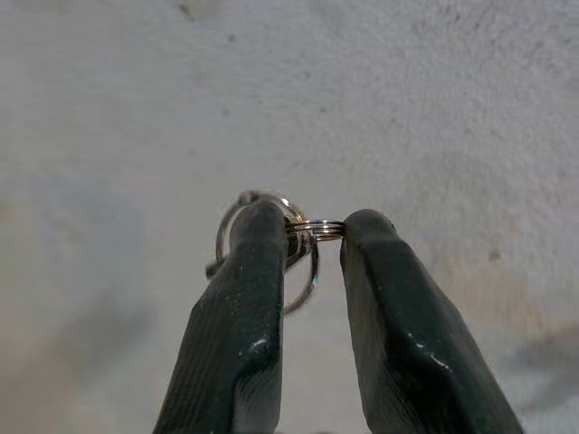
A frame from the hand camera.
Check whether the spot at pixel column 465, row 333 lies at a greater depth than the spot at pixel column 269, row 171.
nope

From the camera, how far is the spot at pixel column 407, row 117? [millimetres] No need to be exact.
roughly 143 mm

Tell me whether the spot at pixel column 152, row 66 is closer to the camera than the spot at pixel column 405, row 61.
nope

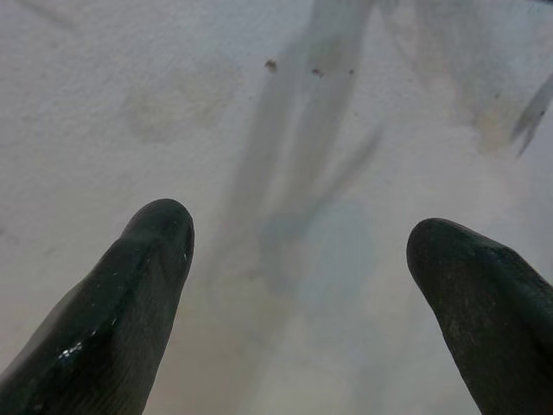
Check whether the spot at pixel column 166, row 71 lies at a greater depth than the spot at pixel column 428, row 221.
yep

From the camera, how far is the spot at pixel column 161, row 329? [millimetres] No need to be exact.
roughly 78 mm

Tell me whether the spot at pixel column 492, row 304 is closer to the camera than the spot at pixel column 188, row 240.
yep

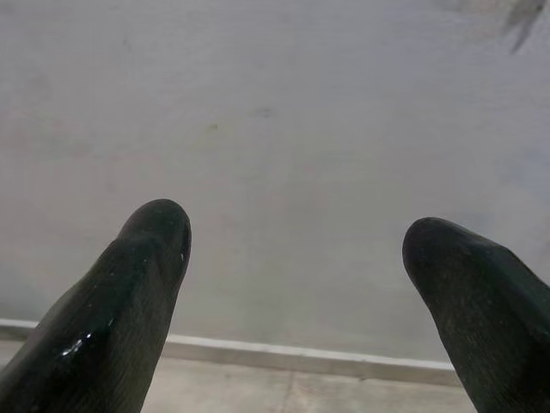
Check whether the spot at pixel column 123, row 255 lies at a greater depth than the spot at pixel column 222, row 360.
nope

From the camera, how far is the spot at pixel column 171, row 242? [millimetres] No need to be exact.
roughly 83 mm

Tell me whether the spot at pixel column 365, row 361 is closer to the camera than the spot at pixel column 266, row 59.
nope

